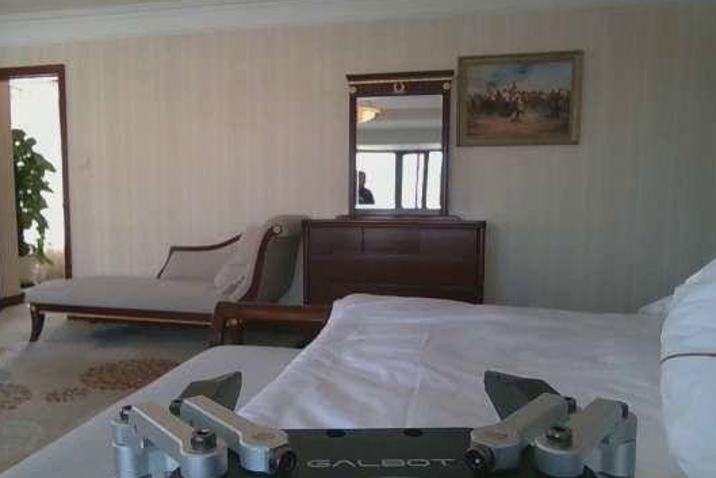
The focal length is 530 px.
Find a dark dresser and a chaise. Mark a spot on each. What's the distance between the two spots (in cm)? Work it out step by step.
Dark dresser: pixel (401, 256), depth ≈ 333.8 cm
Chaise: pixel (247, 267), depth ≈ 336.6 cm
Gap across the image ≈ 97.1 cm
Depth gap = 336.6 − 333.8 = 2.8 cm
Distance = √(gap across the image² + depth gap²) = √(97.1² + 2.8²) = 97.1 cm
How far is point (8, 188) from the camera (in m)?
4.737
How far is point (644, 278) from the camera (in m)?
3.491
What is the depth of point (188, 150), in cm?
405.8
